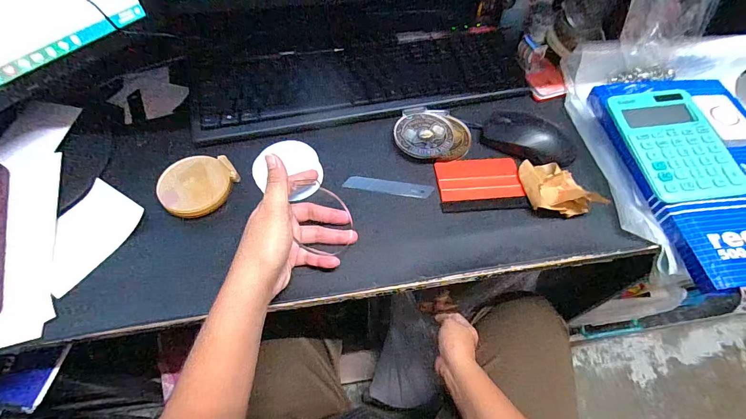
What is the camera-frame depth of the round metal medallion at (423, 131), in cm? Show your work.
Edges: (393, 134), (454, 134)
Physical size across the view: about 7.7 cm
Apparent size = 454 - 393 = 61 px
Focal length: about 360 px
Distance = focal length * physical size / apparent size = 360 * 7.7 / 61 = 45.4 cm
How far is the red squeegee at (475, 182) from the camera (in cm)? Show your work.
Edges: (437, 187), (520, 182)
Physical size across the view: about 9.7 cm
Apparent size = sqrt((520 - 437)^2 + (187 - 182)^2) = 83 px
Distance = focal length * physical size / apparent size = 360 * 9.7 / 83 = 42.1 cm
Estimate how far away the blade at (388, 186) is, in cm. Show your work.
Edges: (345, 181), (432, 193)
Physical size across the view: about 10.2 cm
Apparent size = sqrt((432 - 345)^2 + (193 - 181)^2) = 88 px
Distance = focal length * physical size / apparent size = 360 * 10.2 / 88 = 41.7 cm
